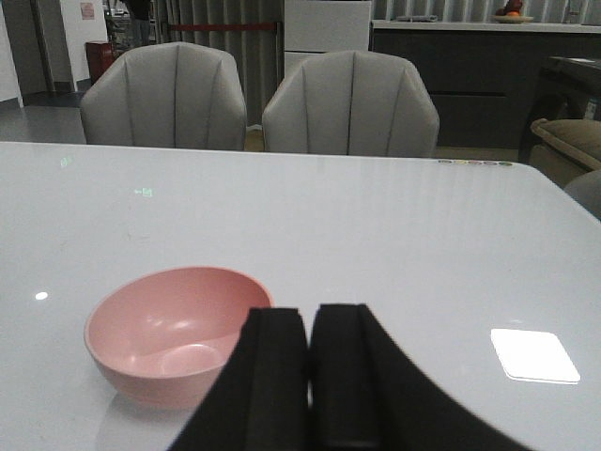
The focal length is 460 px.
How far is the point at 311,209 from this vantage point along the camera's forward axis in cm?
67.2

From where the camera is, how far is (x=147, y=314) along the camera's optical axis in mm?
383

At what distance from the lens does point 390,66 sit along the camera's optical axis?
129.3cm

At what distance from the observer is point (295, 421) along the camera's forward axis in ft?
0.254

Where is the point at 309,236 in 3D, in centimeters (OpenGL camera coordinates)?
(1.5, -2.8, -59.0)

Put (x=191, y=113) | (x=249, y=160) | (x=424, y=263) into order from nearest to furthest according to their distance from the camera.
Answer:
(x=424, y=263) → (x=249, y=160) → (x=191, y=113)

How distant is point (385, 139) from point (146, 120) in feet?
2.330

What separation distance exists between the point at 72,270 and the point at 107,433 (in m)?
0.242

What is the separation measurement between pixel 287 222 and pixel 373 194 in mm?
173

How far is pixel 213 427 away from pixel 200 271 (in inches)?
13.31

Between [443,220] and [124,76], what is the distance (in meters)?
1.090

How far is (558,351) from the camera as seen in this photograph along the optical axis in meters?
0.399

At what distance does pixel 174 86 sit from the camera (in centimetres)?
140.0

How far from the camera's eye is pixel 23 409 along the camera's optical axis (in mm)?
332

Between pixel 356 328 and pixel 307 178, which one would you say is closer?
pixel 356 328

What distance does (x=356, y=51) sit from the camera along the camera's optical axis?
1354mm

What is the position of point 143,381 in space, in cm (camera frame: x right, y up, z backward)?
(-9.6, -10.3, -28.8)

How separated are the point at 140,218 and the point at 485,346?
456 mm

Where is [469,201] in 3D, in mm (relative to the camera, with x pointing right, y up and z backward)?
(260, 20, -706)

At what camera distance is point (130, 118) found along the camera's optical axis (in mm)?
1385

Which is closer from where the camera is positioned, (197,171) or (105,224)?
(105,224)

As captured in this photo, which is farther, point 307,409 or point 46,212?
point 46,212

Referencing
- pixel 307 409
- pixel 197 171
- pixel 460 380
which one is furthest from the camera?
pixel 197 171
